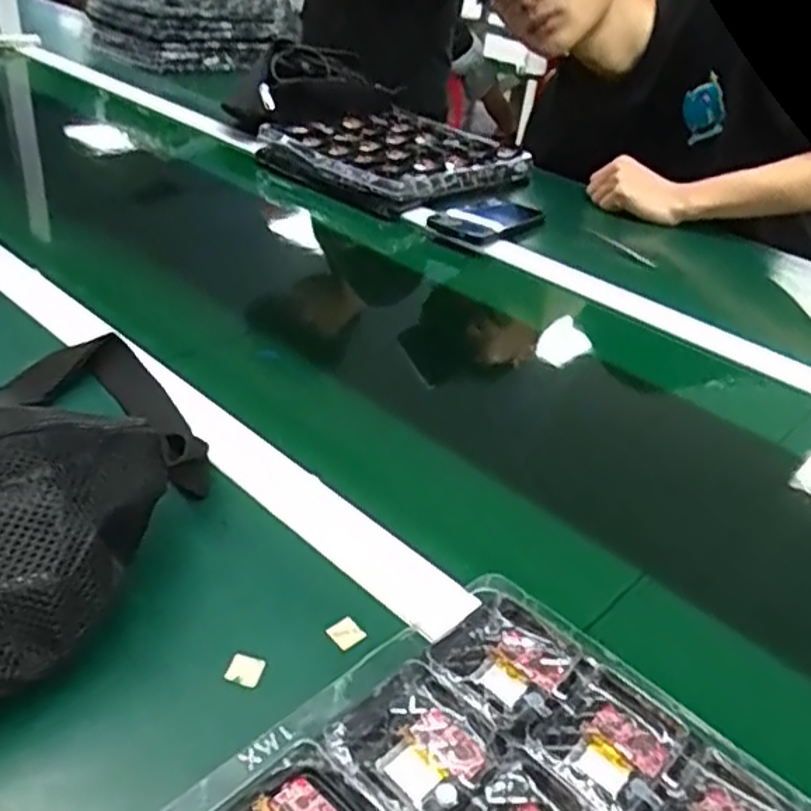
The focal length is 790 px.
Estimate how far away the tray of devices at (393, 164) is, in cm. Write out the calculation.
Endpoints: (255, 154), (531, 164)
Physical size ≈ 37.9 cm
Apparent size = √((531 - 255)² + (164 - 154)²) = 276 px
Distance = focal length × physical size / apparent size = 790 × 37.9 / 276 = 108.5 cm
